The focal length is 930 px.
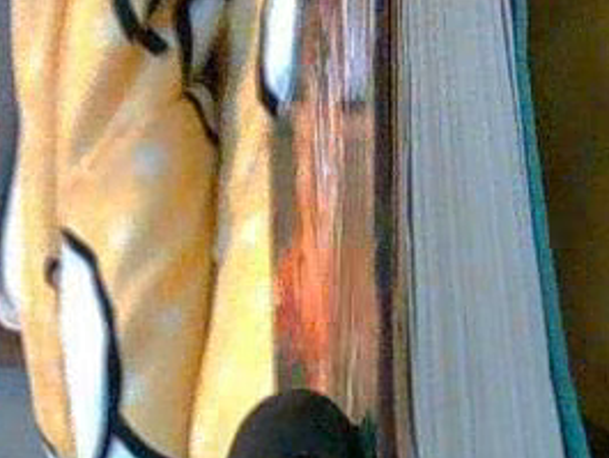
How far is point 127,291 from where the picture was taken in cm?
30.5

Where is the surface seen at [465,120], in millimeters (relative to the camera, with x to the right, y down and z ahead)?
(15, -10, 89)

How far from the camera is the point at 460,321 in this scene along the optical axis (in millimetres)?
77

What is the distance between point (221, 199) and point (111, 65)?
56 mm

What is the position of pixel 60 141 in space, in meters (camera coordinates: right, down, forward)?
(-0.080, -0.028, 0.318)

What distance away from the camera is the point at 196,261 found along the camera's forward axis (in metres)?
0.313

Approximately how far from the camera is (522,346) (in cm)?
7.6

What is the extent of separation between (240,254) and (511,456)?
0.741 ft

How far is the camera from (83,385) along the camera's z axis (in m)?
0.321

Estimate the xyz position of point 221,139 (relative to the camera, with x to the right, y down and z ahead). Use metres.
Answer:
(-0.028, -0.029, 0.327)

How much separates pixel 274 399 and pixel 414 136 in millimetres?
28

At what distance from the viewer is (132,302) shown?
305 millimetres

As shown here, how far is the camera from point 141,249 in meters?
0.305

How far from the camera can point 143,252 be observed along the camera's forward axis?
1.001ft

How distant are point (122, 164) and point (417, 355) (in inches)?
9.60

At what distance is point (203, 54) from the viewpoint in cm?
33.1
